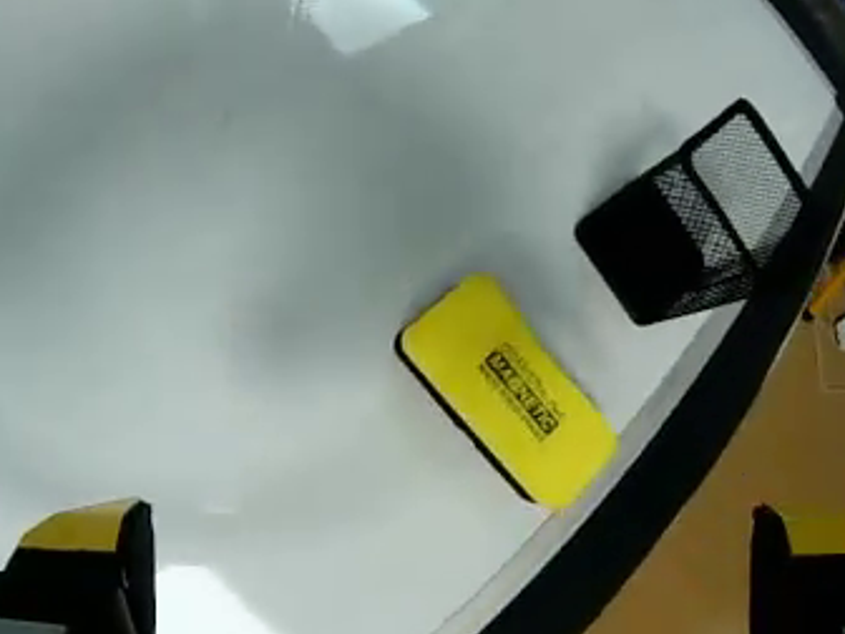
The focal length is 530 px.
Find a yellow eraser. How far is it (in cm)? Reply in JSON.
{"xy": [471, 345], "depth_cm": 22.9}
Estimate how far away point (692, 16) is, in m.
0.389
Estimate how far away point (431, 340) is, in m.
0.225
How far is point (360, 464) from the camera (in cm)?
22.6
